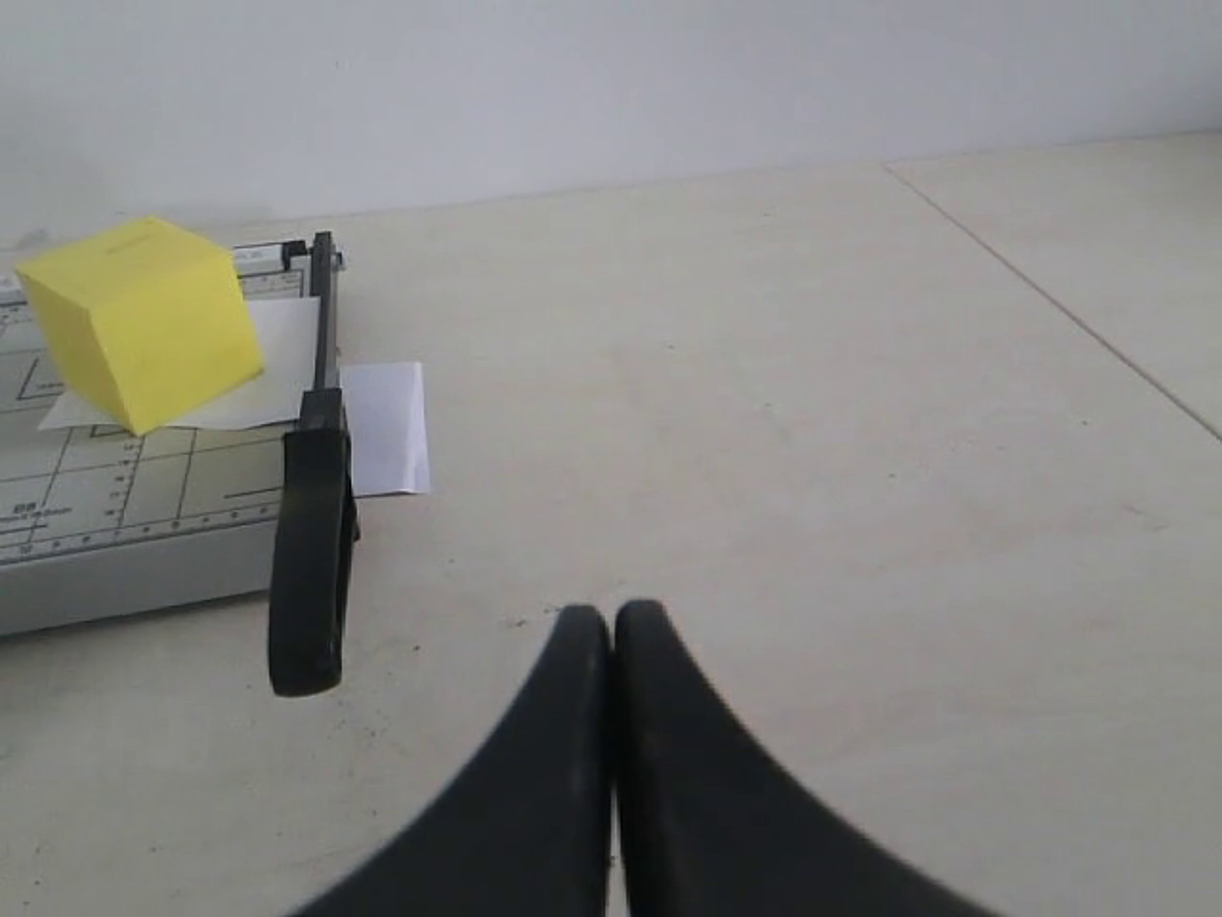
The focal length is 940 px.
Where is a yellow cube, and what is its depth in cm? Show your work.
Pixel: (138, 304)
Edge pixels: (53, 359), (238, 282)
Apparent span = sqrt((238 - 53)**2 + (359 - 282)**2) = 200 px
Real span ~ 8.2 cm
Distance from the camera = focal length * real span / apparent span = 940 * 8.2 / 200 = 38.5 cm
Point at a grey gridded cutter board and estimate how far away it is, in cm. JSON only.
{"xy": [121, 524], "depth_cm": 34.6}
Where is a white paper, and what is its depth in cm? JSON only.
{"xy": [287, 323], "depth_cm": 45.8}
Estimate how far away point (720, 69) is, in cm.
65.4
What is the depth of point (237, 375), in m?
0.419
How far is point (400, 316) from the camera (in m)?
0.537
